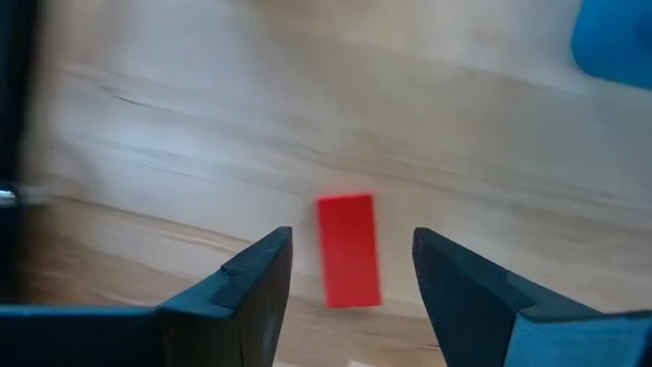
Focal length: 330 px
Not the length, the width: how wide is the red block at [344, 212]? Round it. 3 cm
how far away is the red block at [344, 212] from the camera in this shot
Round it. 19 cm
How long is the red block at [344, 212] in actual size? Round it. 6 cm
